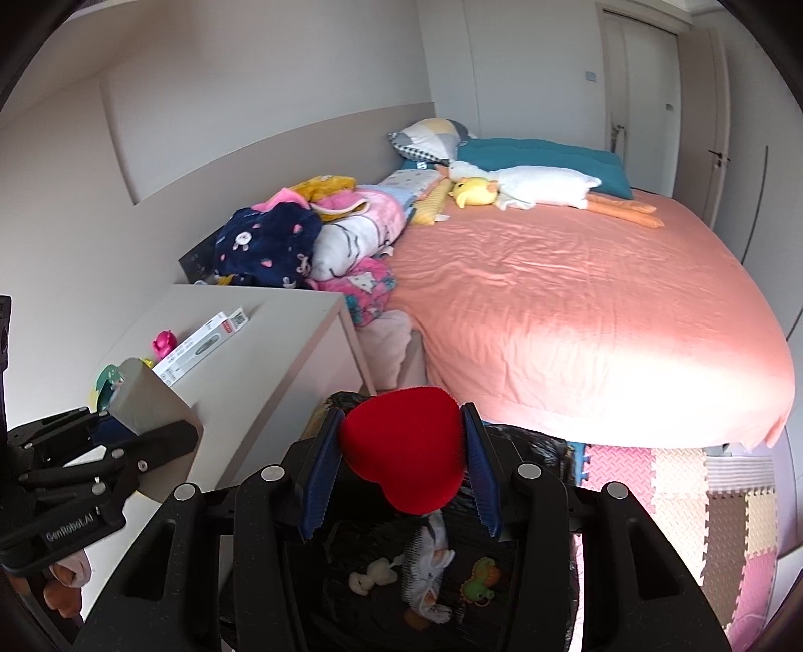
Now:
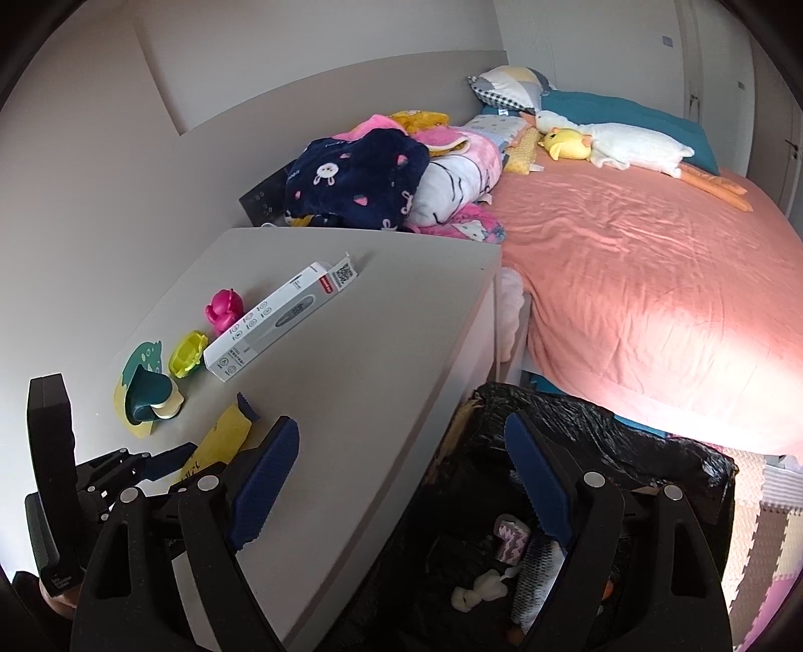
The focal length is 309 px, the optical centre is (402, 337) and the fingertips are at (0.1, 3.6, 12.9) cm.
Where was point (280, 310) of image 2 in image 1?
[198, 343]
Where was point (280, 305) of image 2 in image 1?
[198, 340]
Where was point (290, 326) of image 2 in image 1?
[205, 354]
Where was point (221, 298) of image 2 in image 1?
[162, 336]
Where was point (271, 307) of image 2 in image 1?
[192, 341]
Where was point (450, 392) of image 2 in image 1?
[302, 398]
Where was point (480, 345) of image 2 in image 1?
[331, 367]
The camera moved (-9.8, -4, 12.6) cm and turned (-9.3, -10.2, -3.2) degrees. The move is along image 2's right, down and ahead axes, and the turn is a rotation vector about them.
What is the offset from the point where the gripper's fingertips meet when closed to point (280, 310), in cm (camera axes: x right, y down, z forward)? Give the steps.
In image 1: (198, 343)
Lens distortion: too large to triangulate
Estimated depth ≈ 25.5 cm
Right of the camera ≈ -10.7 cm
Down from the camera ≈ -2.3 cm
From the fingertips = (right, down, depth) − fingertips = (-10.7, -2.3, 25.5) − (0.1, 3.6, 12.9) = (-10.8, -5.9, 12.6) cm
Between the fingers? no
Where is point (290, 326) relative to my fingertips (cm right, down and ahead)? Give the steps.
In image 1: (205, 354)
Lens distortion: too large to triangulate
Estimated depth ≈ 27.0 cm
Right of the camera ≈ -10.3 cm
Down from the camera ≈ -1.0 cm
From the fingertips = (right, down, depth) − fingertips = (-10.3, -1.0, 27.0) − (0.1, 3.6, 12.9) = (-10.4, -4.6, 14.1) cm
Between the fingers? no
